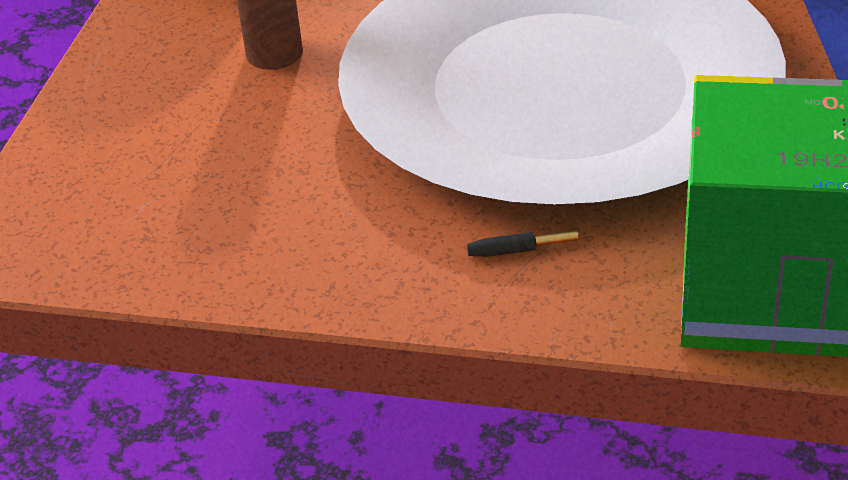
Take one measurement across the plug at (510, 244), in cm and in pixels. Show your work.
True size ≈ 4.4 cm
Endpoints: (467, 250), (578, 235)
Size in the image = √((578 - 467)² + (250 - 235)²) = 112 px
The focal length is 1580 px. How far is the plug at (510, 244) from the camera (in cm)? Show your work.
Distance = focal length · true size / size in the image = 1580 · 4.4 / 112 = 62.1 cm
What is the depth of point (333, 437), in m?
1.578
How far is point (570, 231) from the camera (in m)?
0.623
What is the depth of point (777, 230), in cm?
53.5
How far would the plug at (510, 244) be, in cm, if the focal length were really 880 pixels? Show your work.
Distance = focal length · true size / size in the image = 880 · 4.4 / 112 = 34.6 cm
